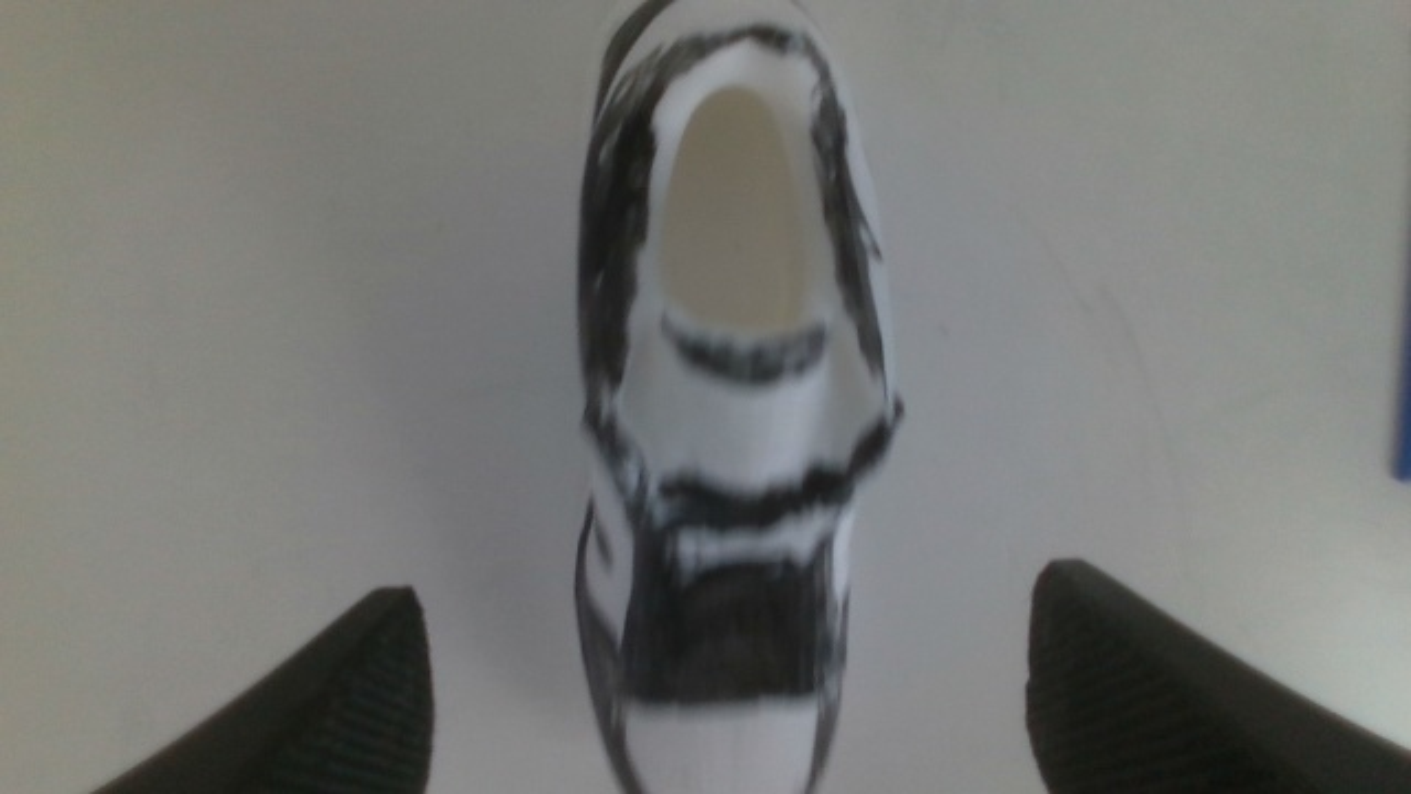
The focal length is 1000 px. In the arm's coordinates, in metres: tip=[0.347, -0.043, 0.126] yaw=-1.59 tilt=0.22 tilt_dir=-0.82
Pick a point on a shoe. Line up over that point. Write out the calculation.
Shoe: pixel (728, 442)
Where the gripper would land: (685, 529)
Offset right in the image ≈ 0.008 m
Offset up in the image ≈ 0.014 m
Image right, in the arm's axes = (cos(yaw), sin(yaw)) = (cos(-1.59), sin(-1.59)) = (-0.019, -1.000)
Image up, in the arm's axes = (-sin(yaw), cos(yaw)) = (1.000, -0.019)
Move = offset right * image right + offset up * image up = 0.008 * (-0.019, -1.000) + 0.014 * (1.000, -0.019) = (0.014, -0.008) m
Target = tip + move = (0.347, -0.043) + (0.014, -0.008) = (0.361, -0.051) m
Distance to move = sqrt(0.014^2 + (-0.008)^2) = 0.016 m
Lined up before moving (within 0.02 m)? 0.016 < 0.02, so yes
